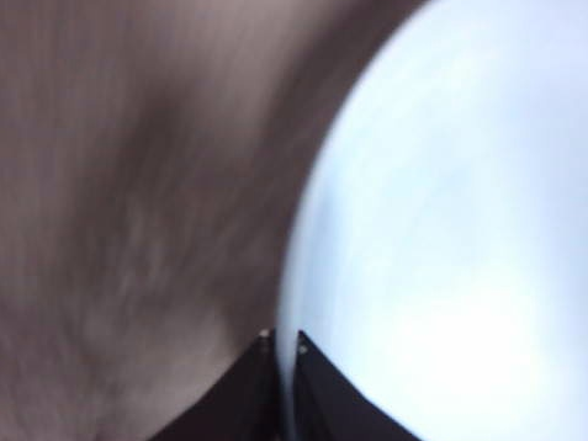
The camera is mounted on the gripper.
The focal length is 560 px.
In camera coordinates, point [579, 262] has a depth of 0.179 m.
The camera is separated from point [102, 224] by 0.146 m.
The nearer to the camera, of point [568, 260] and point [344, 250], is point [344, 250].
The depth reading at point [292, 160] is 0.158 m.
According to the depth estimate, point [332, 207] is 0.150 m from the camera.
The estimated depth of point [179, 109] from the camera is 0.151 m.
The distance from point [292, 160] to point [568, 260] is 0.094 m.
